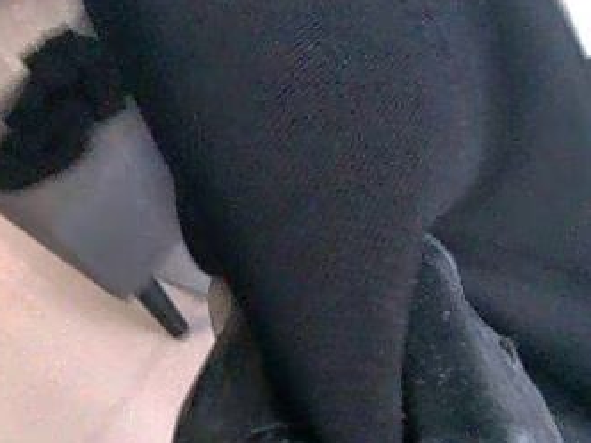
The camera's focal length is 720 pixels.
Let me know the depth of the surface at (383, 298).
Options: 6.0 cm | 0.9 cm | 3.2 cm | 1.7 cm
6.0 cm

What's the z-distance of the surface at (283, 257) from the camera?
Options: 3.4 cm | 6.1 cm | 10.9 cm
6.1 cm

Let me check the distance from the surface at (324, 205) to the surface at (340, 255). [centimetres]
0.5 cm.

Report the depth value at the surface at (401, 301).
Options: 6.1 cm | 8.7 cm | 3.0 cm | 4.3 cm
6.1 cm

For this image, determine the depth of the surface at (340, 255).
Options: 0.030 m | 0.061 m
0.061 m

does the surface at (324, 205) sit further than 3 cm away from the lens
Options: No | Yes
Yes

